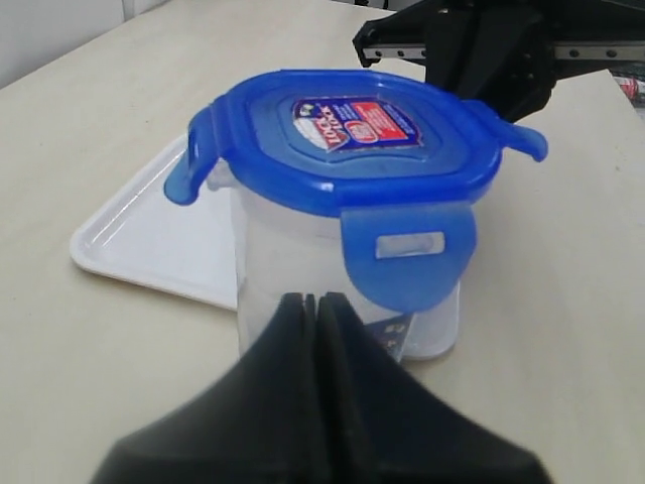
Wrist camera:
> Does the surface at (562, 320) fall at a range of less than 60 centimetres from the camera? Answer yes or no.
Yes
> camera distance: the surface at (289, 386) less than the surface at (563, 236)? Answer yes or no.
Yes
> I want to know how far the surface at (248, 404) is from the camera.
Around 6.8 centimetres
